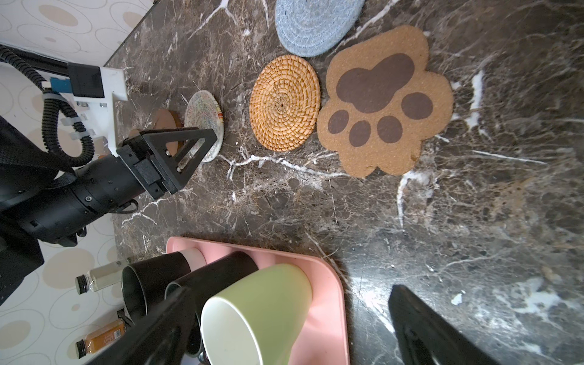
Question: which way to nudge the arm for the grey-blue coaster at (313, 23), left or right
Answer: right

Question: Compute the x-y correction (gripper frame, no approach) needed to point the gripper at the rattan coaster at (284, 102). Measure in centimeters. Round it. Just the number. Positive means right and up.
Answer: (-1, +6)

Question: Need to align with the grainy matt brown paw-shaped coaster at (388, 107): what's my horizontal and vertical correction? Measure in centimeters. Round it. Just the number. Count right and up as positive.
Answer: (+9, +6)

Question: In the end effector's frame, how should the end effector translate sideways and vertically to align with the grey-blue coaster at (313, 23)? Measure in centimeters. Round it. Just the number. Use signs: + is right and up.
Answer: (+3, +13)

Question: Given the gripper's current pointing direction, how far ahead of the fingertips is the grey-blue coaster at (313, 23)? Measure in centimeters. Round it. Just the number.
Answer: 20

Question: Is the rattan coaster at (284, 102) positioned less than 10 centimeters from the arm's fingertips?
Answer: No

